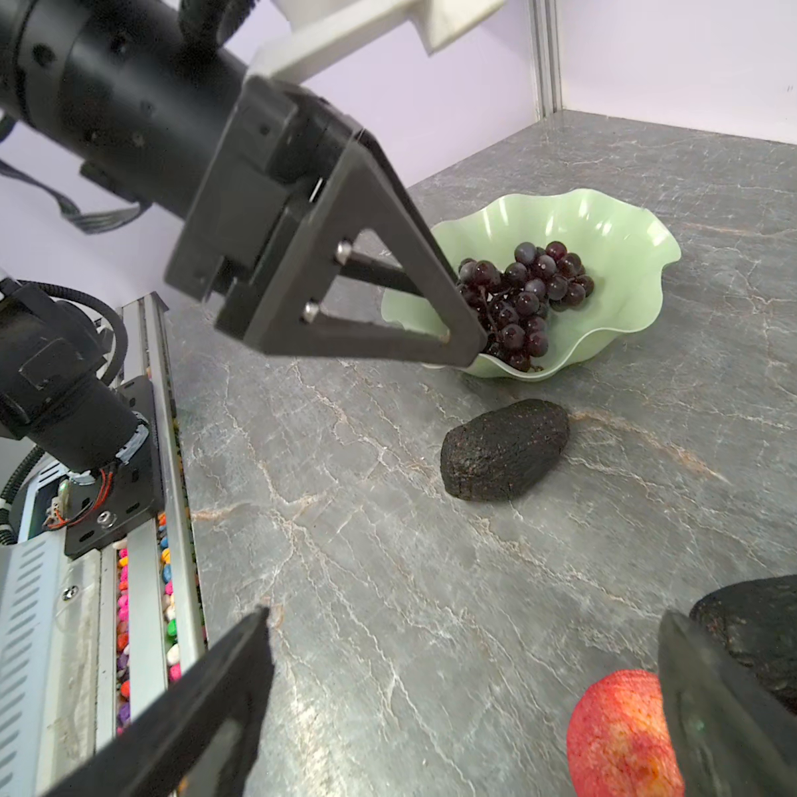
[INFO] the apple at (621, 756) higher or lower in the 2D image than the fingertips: Lower.
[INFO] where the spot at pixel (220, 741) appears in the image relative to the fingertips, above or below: Below.
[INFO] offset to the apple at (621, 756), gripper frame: Right by 57 mm, then down by 90 mm, then forward by 22 mm.
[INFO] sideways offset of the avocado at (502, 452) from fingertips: Right by 27 mm.
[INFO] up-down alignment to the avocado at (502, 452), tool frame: Down by 63 mm.
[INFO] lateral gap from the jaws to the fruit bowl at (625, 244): Right by 141 mm.
